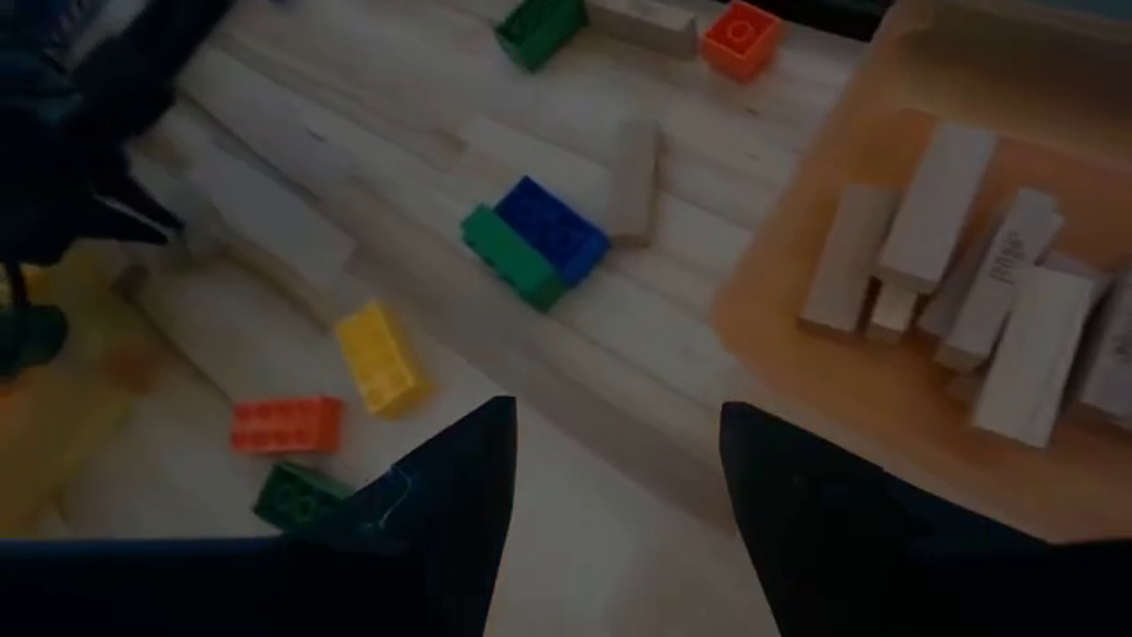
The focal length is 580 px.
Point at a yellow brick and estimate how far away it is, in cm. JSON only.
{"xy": [382, 365], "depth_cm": 32.9}
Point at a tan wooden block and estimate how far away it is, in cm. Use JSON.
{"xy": [941, 191], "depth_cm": 24.5}
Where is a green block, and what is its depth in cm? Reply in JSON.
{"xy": [517, 262], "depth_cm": 30.9}
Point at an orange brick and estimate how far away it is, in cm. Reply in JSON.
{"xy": [745, 34], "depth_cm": 32.5}
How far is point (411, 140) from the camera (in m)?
0.41
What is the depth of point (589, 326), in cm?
32.0
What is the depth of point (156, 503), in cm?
37.4
